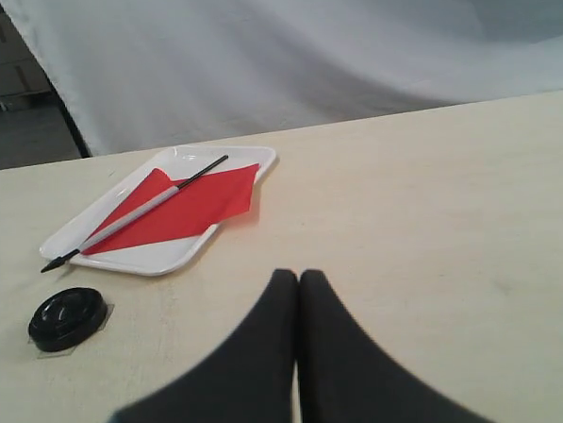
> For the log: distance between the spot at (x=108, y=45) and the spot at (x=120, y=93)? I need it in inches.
5.4 in
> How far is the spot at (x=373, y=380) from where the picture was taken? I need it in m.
0.070 m
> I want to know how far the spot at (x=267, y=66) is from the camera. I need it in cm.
118.5 cm
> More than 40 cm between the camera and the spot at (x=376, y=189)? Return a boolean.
True
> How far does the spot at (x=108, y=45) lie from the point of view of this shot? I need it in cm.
125.0 cm
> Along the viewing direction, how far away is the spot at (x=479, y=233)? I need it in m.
0.427 m
